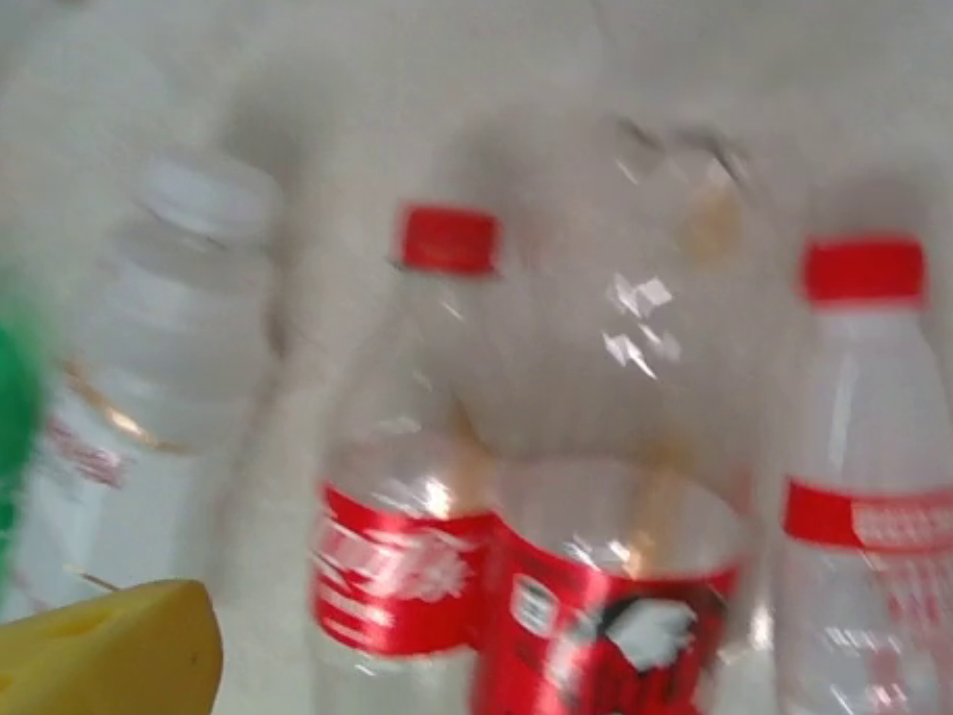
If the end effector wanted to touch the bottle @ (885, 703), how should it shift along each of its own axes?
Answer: 0.067 metres right, 0.091 metres down, 0.061 metres forward
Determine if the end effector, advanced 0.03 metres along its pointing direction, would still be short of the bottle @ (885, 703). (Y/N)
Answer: Y
